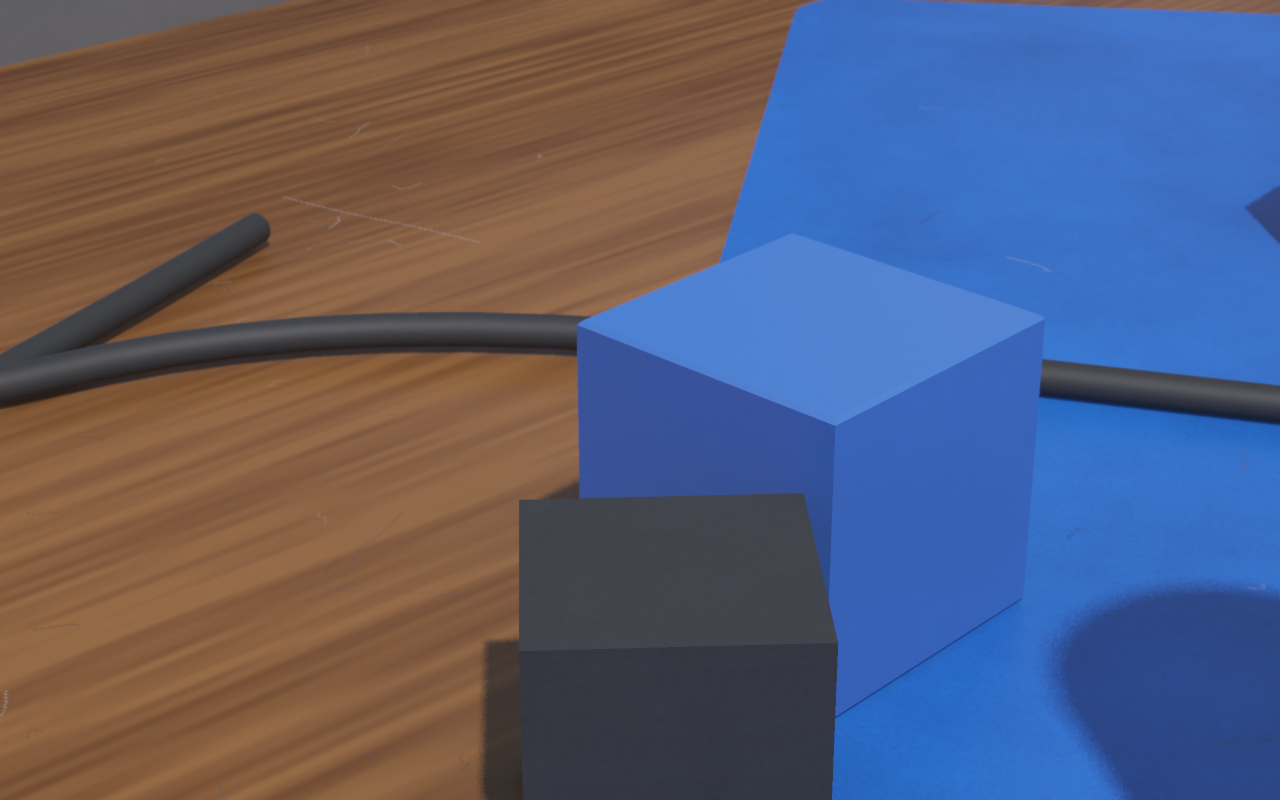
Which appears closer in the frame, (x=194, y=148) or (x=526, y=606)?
(x=526, y=606)

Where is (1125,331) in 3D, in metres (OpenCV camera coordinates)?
(0.094, -0.013, 0.455)

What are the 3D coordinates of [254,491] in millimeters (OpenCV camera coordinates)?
(-66, 16, 399)

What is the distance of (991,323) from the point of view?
13.35 inches

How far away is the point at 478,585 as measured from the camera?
0.370 m

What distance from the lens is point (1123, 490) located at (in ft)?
1.299

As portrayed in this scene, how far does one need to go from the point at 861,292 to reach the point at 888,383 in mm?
32

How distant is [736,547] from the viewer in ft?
0.986

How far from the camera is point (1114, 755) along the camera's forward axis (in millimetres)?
325

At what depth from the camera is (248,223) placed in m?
0.491

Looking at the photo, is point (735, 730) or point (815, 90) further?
point (815, 90)

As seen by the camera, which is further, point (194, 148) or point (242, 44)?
point (242, 44)

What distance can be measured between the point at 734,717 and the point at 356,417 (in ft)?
0.520

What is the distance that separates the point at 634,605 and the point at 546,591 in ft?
0.038

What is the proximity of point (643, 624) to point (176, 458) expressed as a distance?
152 millimetres

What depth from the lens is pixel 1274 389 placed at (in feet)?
1.365

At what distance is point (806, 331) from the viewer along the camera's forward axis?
33.7 centimetres

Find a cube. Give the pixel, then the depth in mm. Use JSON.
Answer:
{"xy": [674, 650], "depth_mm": 279}
